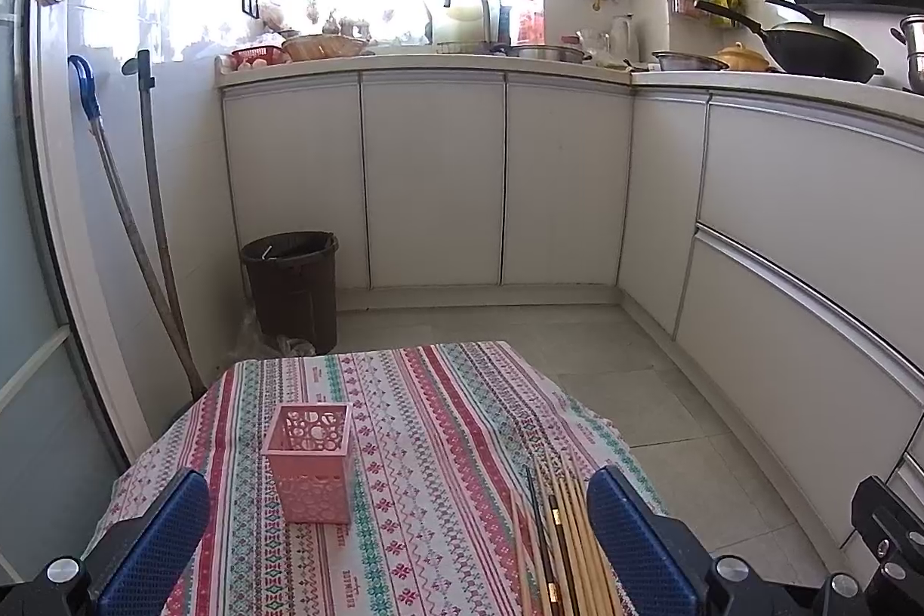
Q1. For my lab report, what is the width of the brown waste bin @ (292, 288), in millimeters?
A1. roughly 220 millimeters

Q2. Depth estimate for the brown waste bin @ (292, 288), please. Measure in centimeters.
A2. The brown waste bin @ (292, 288) sits about 110.7 centimeters away.

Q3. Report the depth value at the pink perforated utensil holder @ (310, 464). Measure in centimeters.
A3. Roughly 39.4 centimeters from the viewpoint.

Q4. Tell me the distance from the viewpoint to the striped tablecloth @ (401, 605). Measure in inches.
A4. 13.8 inches, roughly.

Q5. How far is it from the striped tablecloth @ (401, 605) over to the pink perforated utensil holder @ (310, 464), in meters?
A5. Approximately 0.147 meters.

